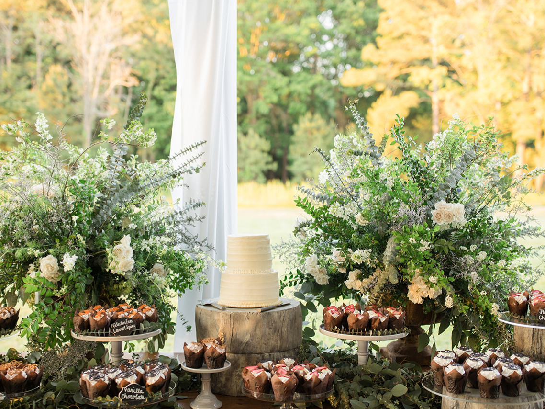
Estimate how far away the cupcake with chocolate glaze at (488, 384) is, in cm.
144.2
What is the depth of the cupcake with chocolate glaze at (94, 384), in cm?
150.6
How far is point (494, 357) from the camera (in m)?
1.573
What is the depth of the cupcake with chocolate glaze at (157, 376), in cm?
153.5
